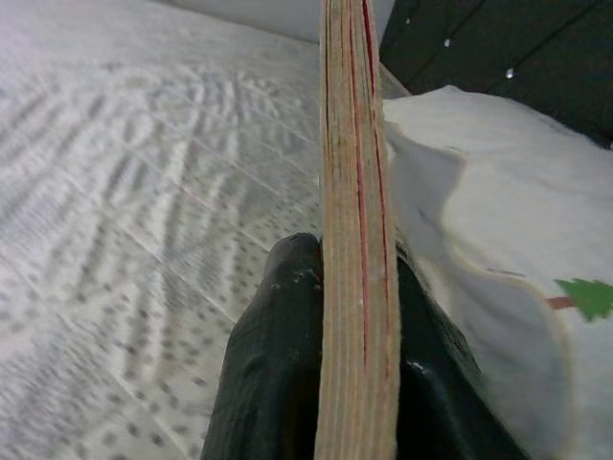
Could you tell me how far apart pixel <208, 179> and pixel <147, 206> really are (centimeters)? Don't use digits.

Ten centimetres

How far is pixel <232, 139> from where the picture was taken (centimeters)? Don't use digits.

Sixty-three centimetres

Not the pixel distance, the real one: how far is pixel <102, 163> from pixel <232, 139> (centimeters)? Don't use digits.

Twenty-one centimetres

How far away from the viewer does pixel <47, 214> sit (centimeters)? Don't use digits.

Thirty-nine centimetres

